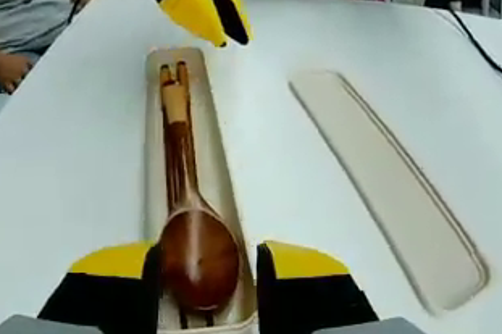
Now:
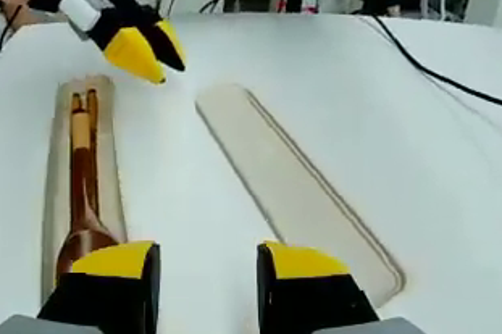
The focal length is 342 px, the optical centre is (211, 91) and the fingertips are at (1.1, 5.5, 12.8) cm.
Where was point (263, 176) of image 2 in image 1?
[361, 161]
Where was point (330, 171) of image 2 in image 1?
[421, 161]
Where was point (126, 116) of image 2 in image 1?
[220, 92]
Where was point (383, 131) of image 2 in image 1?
[465, 126]
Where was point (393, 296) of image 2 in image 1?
[478, 291]
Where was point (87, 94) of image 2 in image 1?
[177, 66]
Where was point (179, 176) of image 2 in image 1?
[281, 156]
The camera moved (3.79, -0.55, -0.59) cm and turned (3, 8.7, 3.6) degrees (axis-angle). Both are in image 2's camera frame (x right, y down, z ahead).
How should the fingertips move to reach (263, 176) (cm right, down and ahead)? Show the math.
Same point in image 1: (361, 161)
Lens distortion: too large to triangulate
Estimated depth ≈ 24.1 cm
Right of the camera ≈ 3.8 cm
Down from the camera ≈ 6.2 cm
From the fingertips = (right, down, depth) - fingertips = (3.8, 6.2, 24.1) - (1.1, 5.5, 12.8) = (2.7, 0.7, 11.3) cm
If I closed now, would that point be between the fingertips? no
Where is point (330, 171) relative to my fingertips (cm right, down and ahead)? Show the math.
Same point in image 1: (421, 161)
Lens distortion: too large to triangulate
Estimated depth ≈ 24.5 cm
Right of the camera ≈ 9.1 cm
Down from the camera ≈ 6.2 cm
From the fingertips = (right, down, depth) - fingertips = (9.1, 6.2, 24.5) - (1.1, 5.5, 12.8) = (8.0, 0.7, 11.7) cm
If I closed now, would that point be between the fingertips? no
